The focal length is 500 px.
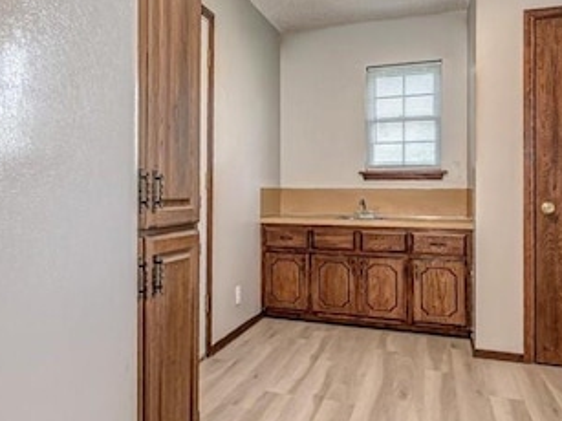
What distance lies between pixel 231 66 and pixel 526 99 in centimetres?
188

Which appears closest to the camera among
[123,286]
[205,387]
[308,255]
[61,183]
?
[61,183]

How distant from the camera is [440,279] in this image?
3.86m

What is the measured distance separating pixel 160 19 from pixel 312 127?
10.2 feet

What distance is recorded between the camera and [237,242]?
3627mm

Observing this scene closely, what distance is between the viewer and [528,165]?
11.0ft

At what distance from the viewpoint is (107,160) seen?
830 mm

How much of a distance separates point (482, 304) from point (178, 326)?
7.62ft

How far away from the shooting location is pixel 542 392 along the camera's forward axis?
293 cm

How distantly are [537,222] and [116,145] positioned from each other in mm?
3087

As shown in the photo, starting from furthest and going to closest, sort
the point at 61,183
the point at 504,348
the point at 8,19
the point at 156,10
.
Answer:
the point at 504,348 → the point at 156,10 → the point at 61,183 → the point at 8,19

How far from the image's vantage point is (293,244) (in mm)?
4102

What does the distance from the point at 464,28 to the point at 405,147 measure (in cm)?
105

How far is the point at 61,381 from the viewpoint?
0.71 metres

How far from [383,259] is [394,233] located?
211mm

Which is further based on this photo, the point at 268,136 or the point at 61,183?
the point at 268,136

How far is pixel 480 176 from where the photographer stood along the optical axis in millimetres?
3437

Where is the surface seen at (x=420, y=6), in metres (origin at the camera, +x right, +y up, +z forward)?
(1.07, 1.63, 4.12)

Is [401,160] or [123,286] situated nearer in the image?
[123,286]

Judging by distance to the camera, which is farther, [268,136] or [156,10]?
[268,136]

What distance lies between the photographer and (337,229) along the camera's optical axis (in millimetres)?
4007

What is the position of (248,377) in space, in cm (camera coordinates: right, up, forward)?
(-21, -94, 288)

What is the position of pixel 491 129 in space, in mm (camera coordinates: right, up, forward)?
(1299, 527, 3394)
